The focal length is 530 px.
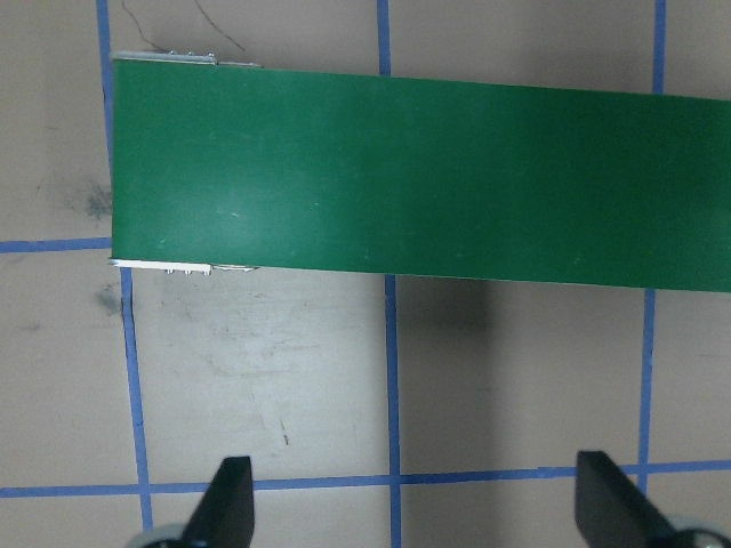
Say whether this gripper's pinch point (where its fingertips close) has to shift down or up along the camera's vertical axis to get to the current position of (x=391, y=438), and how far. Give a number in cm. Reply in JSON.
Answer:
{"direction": "down", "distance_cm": 10.0}

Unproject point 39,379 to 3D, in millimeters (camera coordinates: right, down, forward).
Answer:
(-309, 100, 492)

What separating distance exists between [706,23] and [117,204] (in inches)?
20.70

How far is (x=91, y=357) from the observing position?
1.609 feet

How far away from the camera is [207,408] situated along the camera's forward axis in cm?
49.8

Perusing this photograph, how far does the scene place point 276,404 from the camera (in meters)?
0.499

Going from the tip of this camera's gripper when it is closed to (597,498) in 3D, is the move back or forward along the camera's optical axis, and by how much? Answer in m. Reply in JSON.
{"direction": "back", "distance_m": 0.029}

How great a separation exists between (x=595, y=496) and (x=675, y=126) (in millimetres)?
371

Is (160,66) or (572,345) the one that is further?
(572,345)

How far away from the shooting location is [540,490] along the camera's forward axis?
1.692ft

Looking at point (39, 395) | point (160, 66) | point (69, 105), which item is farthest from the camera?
point (39, 395)

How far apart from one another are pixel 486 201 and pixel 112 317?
350 mm

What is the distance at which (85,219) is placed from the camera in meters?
0.475

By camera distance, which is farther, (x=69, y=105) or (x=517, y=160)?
(x=69, y=105)

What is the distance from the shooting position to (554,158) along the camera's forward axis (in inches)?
16.11

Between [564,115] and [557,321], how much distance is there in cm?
19.1

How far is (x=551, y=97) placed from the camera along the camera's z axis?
0.404 metres

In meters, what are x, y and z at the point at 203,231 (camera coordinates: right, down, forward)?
(-0.129, -0.033, 0.409)

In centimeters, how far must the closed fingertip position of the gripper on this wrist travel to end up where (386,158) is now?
28.5

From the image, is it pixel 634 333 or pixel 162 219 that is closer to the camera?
pixel 162 219

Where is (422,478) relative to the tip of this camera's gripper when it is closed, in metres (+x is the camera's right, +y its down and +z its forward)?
(0.038, 0.141, 0.351)

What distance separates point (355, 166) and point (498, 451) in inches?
12.06

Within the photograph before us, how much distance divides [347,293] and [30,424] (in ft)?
1.066

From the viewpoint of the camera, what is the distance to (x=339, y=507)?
0.513 m

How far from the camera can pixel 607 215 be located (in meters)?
0.416

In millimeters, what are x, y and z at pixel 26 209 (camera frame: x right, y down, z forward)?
(-309, -57, 473)

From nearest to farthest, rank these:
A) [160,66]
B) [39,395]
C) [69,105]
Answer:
[160,66] < [69,105] < [39,395]
